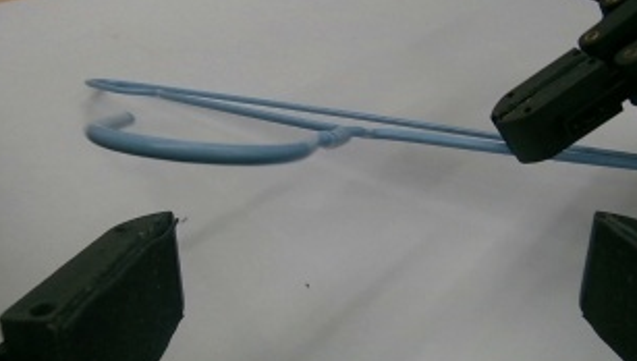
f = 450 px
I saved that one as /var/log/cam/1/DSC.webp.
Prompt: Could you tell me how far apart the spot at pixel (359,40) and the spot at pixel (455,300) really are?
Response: Somewhere around 9.7 in.

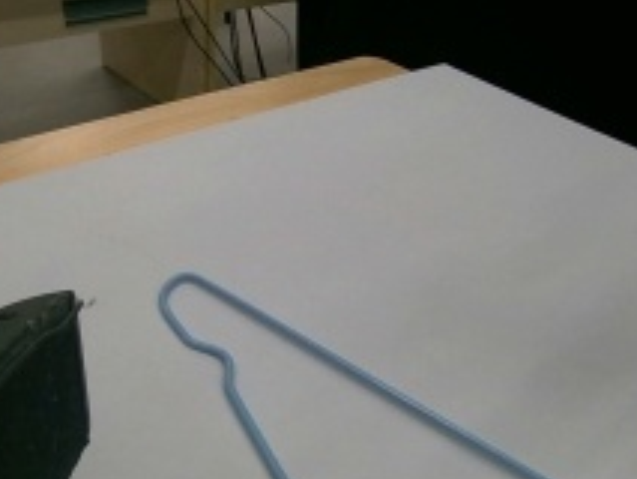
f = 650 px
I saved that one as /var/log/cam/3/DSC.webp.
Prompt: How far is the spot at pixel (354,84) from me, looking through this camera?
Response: The spot at pixel (354,84) sits about 26.8 in away.

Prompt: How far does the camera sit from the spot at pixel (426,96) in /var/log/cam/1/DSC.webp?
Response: I'd estimate 13.1 in.

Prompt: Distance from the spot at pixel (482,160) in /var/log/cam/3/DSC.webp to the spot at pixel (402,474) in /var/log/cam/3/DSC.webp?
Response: Close to 12.7 in.

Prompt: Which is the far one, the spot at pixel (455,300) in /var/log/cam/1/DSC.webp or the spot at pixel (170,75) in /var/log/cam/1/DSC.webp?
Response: The spot at pixel (170,75) in /var/log/cam/1/DSC.webp, it's more distant.

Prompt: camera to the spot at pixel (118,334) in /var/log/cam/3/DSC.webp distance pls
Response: I'd say 13.2 in.

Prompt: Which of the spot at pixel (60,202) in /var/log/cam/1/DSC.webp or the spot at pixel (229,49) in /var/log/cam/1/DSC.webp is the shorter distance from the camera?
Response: That would be the spot at pixel (60,202) in /var/log/cam/1/DSC.webp.

